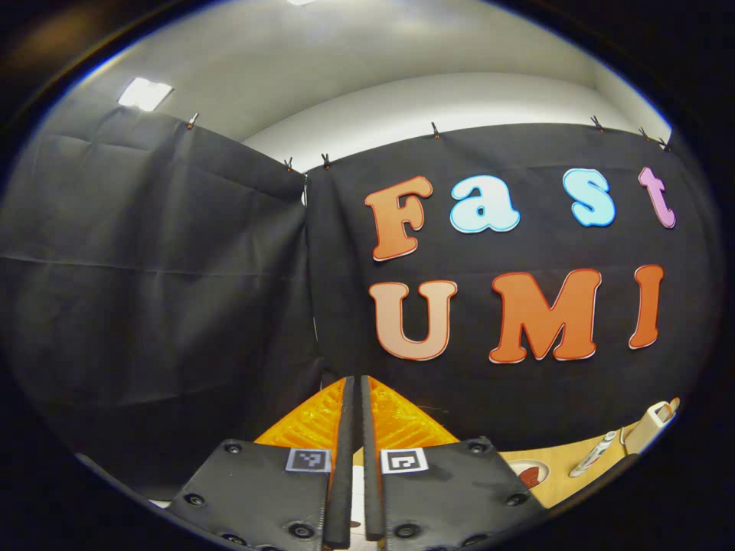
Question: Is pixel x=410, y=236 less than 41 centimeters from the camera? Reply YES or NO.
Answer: NO

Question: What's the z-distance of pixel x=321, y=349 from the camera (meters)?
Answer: Around 1.035 meters.

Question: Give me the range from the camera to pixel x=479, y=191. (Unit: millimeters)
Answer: It's roughly 720 millimeters from the lens.

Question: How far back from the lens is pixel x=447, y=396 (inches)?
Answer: That's 26.5 inches.

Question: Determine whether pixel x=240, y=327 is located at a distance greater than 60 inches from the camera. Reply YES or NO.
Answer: NO

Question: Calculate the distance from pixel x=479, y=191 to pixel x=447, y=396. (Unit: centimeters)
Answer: Approximately 77.0 centimeters.

